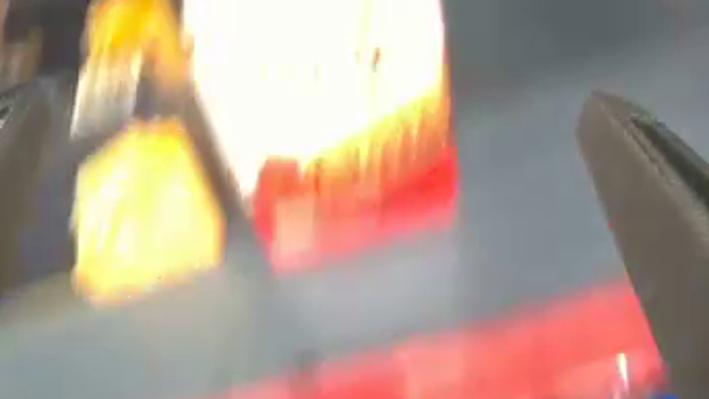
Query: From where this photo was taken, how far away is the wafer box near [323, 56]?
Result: 26.9 cm
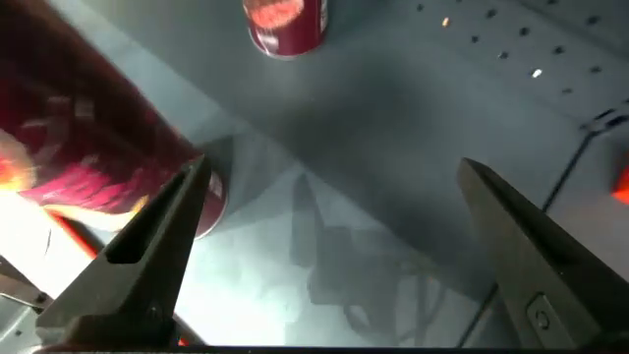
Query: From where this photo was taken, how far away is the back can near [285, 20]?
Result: 23.6 cm
